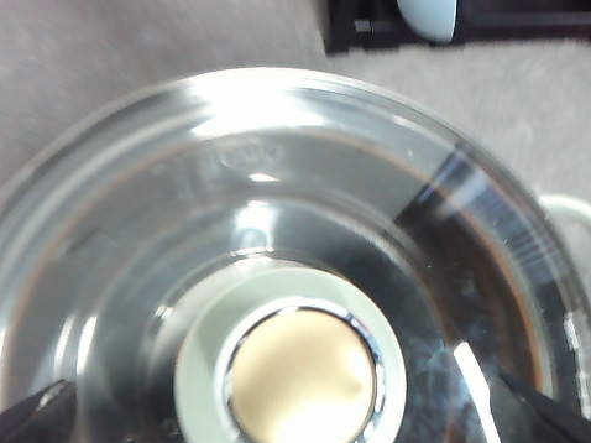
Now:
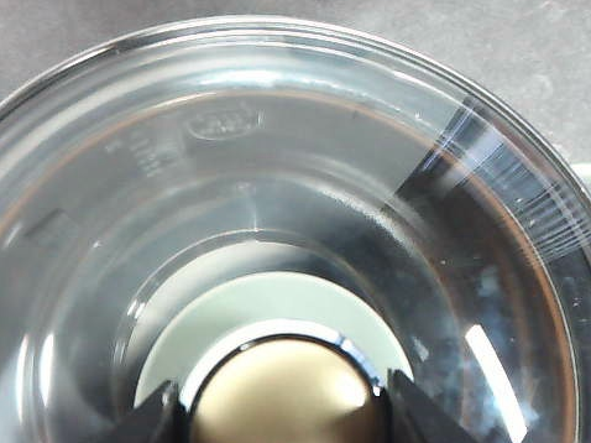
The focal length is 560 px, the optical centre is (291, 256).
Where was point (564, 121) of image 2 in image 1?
[544, 165]
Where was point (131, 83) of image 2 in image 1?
[180, 121]
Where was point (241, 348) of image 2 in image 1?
[268, 316]
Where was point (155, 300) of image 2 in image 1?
[181, 308]
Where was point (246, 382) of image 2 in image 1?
[274, 342]
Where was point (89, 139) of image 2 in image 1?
[142, 164]
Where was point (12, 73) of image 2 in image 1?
[61, 111]
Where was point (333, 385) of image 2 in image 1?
[340, 346]
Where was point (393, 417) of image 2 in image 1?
moved
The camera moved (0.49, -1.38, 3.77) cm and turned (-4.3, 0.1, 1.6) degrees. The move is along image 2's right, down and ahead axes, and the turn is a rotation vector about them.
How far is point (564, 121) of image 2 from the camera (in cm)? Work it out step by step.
In image 1: (544, 165)
Lens distortion: small
Without the rotation = (544, 165) rotated by (4.3, -0.1, -1.6) degrees = (544, 114)
Shift in x = 544 - 564 = -20 px
Pixels from centre = 544 - 291 = 253 px
Depth = (focal length × move right - pixels from centre × move ahead) / shift = (560 × 0.49 - 253 × 3.77) / (-20) = (274.4 - 953.81) / (-20) = -679.41 / (-20) = 34.0 cm
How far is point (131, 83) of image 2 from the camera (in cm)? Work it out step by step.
In image 1: (180, 121)
Lens distortion: small
Without the rotation = (180, 121) rotated by (4.3, -0.1, -1.6) degrees = (172, 79)
Shift in x = 172 - 131 = 41 px
Pixels from centre = 172 - 291 = -119 px
Depth = (focal length × move right - pixels from centre × move ahead) / shift = (560 × 0.49 - (-119) × 3.77) / 41 = (274.4 - (-448.63)) / 41 = 723.03 / 41 = 17.6 cm
